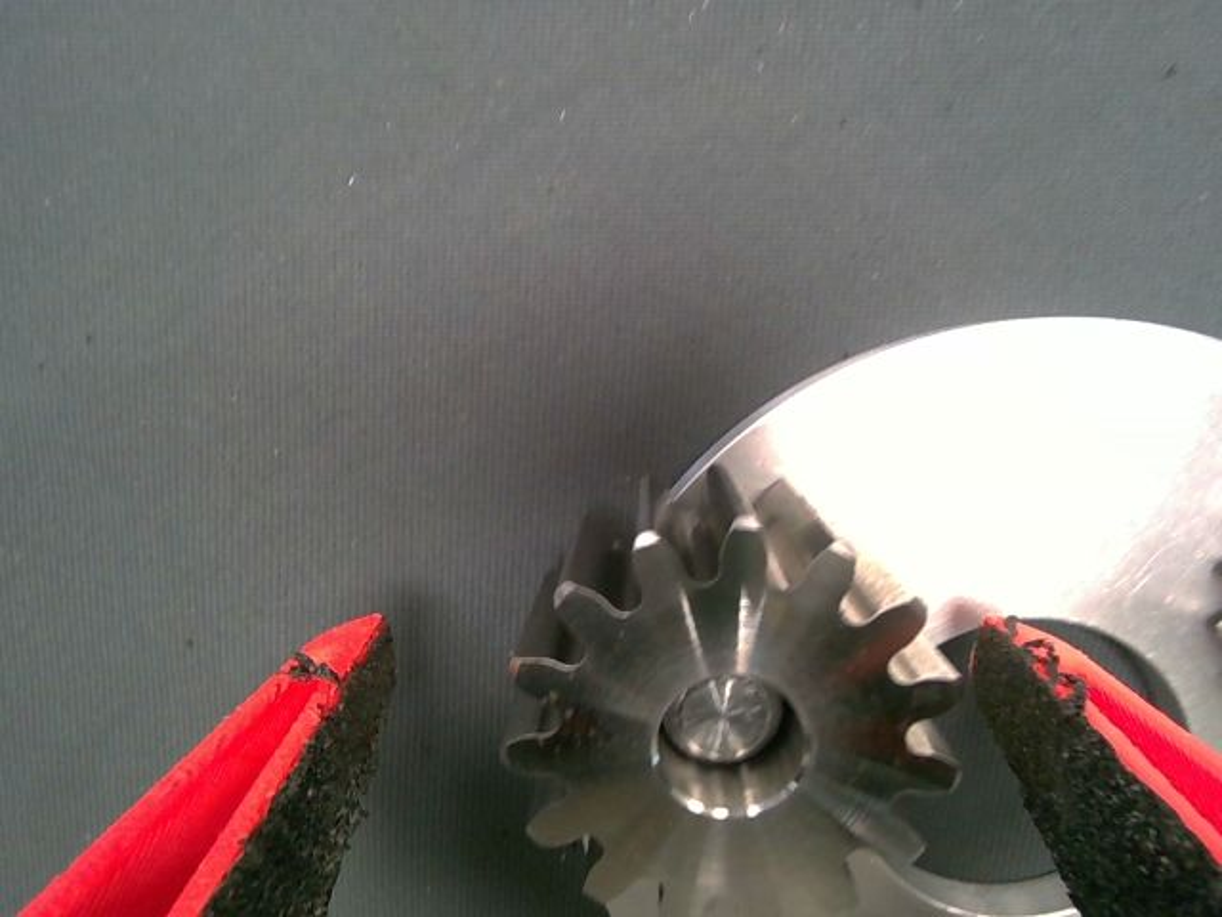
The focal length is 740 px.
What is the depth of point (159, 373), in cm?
11.3
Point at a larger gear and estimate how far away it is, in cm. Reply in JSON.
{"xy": [736, 736], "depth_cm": 8.3}
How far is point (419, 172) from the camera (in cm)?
10.6
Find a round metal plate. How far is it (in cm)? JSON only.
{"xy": [993, 478], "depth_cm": 10.3}
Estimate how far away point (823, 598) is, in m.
0.076
